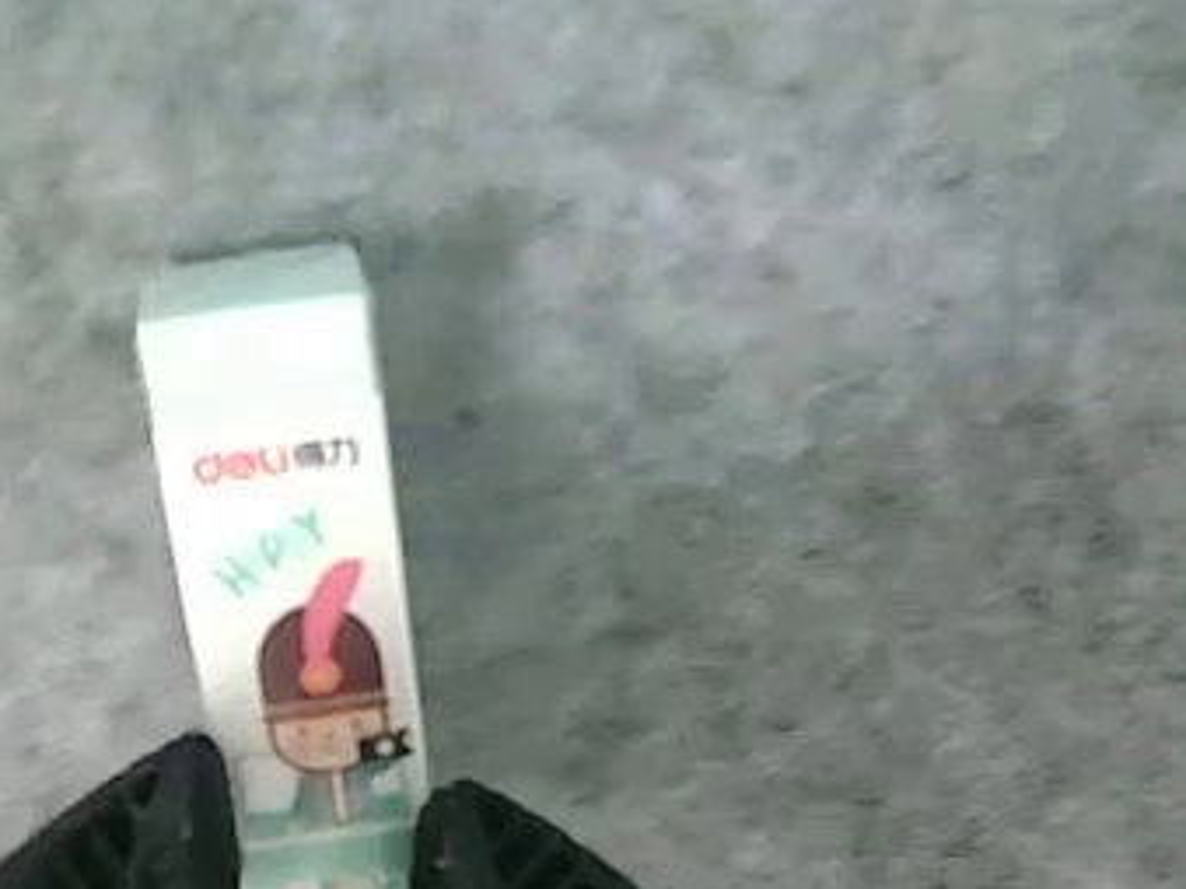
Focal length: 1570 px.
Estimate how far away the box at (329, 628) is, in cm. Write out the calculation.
Physical size ≈ 1.6 cm
Edges: (192, 650), (407, 617)
Size in pixels = √((407 − 192)² + (650 − 617)²) = 218 px
Depth = focal length × physical size ÷ size in pixels = 1570 × 1.6 ÷ 218 = 11.5 cm
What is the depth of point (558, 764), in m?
0.137
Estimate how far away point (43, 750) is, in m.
0.135
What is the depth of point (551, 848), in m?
0.116
